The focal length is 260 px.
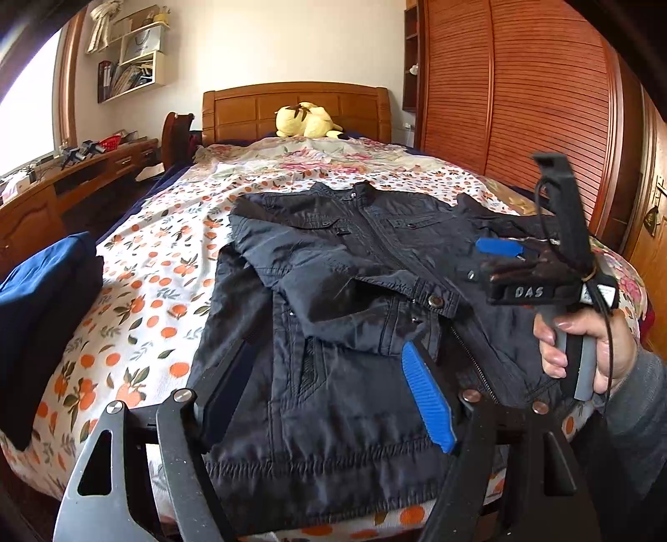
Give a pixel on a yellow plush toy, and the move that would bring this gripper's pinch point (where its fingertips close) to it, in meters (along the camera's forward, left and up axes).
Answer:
(308, 121), offset (1.274, 0.125, 1.053)

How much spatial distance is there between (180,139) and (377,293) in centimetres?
139.7

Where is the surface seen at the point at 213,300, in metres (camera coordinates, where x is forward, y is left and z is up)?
(0.275, 0.132, -0.021)

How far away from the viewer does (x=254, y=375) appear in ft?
0.607

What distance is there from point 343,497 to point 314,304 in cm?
16.2

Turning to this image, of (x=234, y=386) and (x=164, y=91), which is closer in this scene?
(x=234, y=386)

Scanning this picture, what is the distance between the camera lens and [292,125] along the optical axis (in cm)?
140.2

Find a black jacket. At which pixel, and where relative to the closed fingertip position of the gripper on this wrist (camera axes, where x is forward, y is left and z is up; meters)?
(354, 267), offset (0.131, -0.027, 0.051)

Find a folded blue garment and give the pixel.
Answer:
(37, 308)

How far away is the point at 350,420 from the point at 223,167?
1165mm

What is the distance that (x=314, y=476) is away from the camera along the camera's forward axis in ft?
0.404

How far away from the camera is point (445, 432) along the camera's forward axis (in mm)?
63

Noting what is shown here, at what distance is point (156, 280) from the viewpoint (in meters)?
0.321

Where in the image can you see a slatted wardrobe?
[520,104]

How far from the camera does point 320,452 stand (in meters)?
0.136

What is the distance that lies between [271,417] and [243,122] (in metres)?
1.865

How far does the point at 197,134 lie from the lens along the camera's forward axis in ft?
4.575

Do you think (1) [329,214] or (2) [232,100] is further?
(2) [232,100]

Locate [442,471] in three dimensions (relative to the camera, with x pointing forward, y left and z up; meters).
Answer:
(0.129, -0.079, -0.130)

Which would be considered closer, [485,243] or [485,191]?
[485,243]

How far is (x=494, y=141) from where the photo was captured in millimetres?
884

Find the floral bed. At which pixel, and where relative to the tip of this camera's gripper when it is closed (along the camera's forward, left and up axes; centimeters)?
[158, 267], offset (21.9, 27.2, 6.0)
